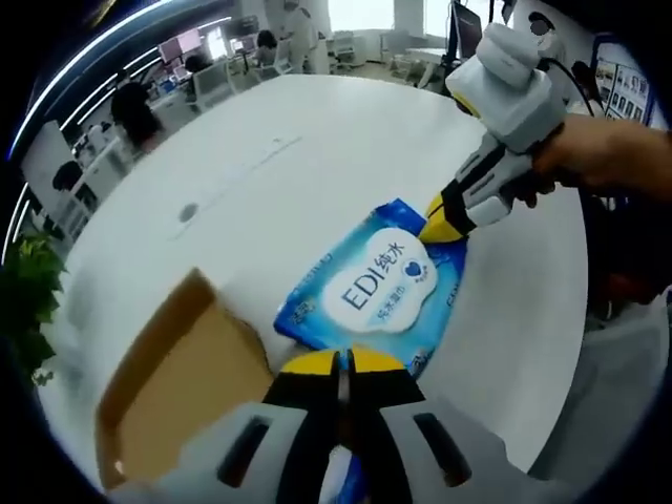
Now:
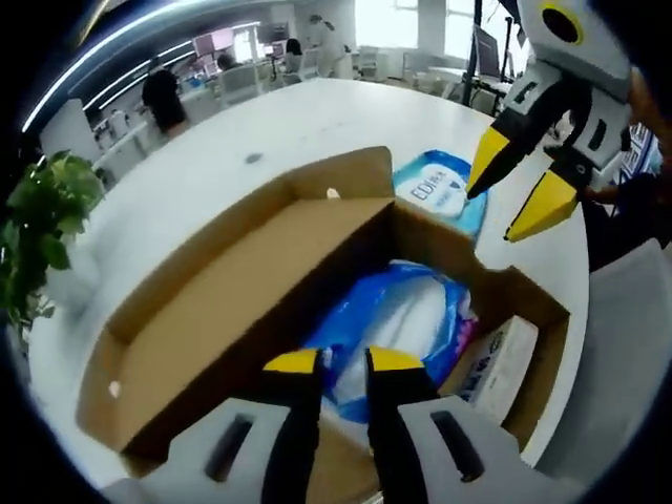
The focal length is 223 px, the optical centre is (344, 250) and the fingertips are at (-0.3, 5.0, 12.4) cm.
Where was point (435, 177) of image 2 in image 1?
[385, 258]
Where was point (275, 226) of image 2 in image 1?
[198, 333]
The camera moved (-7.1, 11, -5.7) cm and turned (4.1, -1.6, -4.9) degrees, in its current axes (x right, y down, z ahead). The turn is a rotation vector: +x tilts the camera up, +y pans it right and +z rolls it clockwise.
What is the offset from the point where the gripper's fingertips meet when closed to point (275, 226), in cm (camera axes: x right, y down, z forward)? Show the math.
Same point in image 1: (198, 333)
Lens distortion: too large to triangulate
Depth ≈ 21.5 cm
Right of the camera ≈ -6.9 cm
Down from the camera ≈ -2.4 cm
Offset = (right, down, depth) − fingertips = (-6.9, -2.4, 21.5) − (-0.3, 5.0, 12.4) = (-6.6, -7.4, 9.1) cm
Would closing now pinch that exact spot? no
